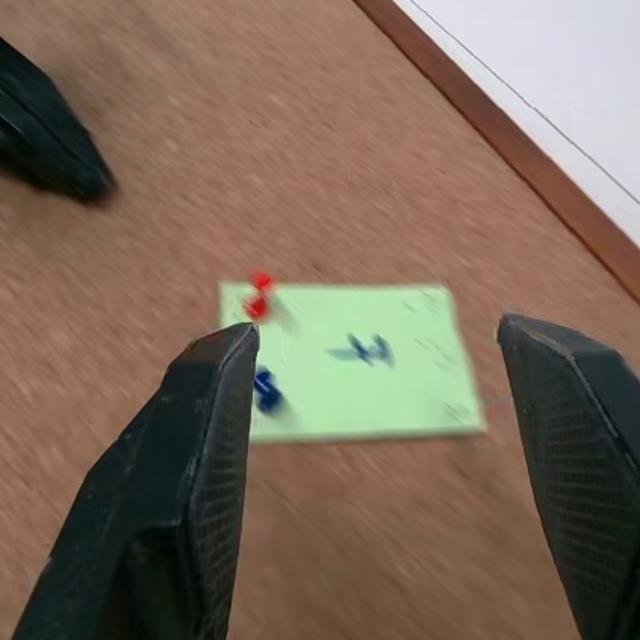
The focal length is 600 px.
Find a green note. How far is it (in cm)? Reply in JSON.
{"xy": [368, 360], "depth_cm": 18.0}
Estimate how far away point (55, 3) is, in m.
0.261
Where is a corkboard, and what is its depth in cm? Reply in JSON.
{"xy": [271, 136], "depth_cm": 23.1}
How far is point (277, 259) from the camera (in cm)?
19.8
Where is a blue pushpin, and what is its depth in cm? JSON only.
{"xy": [267, 394], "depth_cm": 16.9}
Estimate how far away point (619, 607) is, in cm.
6.6
